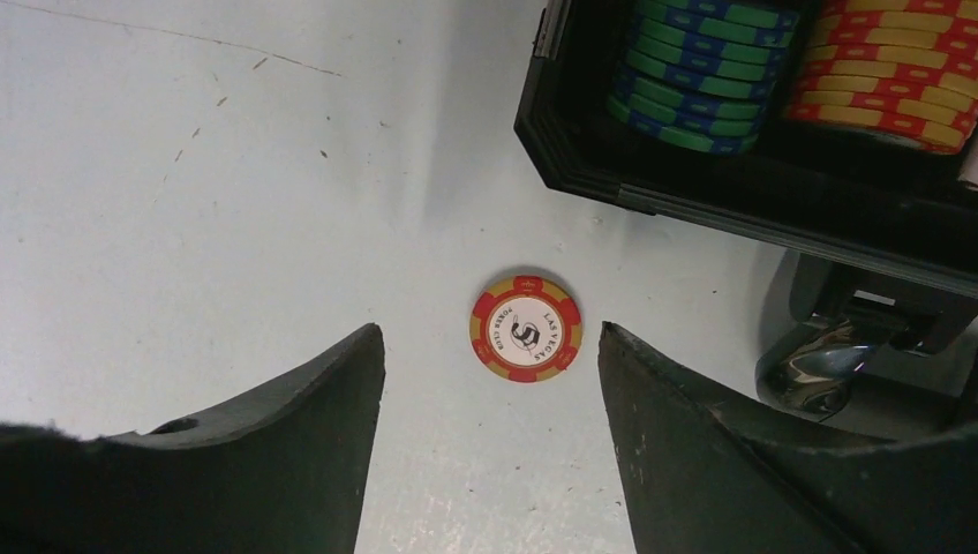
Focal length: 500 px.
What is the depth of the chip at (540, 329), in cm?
17.9
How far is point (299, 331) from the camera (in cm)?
19.0
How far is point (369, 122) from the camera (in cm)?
16.6
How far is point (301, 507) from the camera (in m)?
0.084
